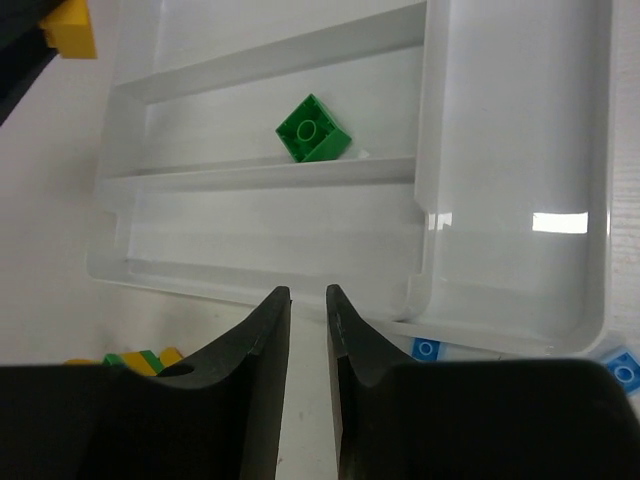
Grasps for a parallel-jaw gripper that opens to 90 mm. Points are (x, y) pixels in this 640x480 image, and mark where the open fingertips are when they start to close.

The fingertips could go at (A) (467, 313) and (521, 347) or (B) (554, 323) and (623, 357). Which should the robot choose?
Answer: B

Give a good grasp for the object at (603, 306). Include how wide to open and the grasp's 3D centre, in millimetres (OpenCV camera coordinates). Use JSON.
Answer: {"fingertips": [[563, 308], [633, 343]], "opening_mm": 27, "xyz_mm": [117, 35, 166]}

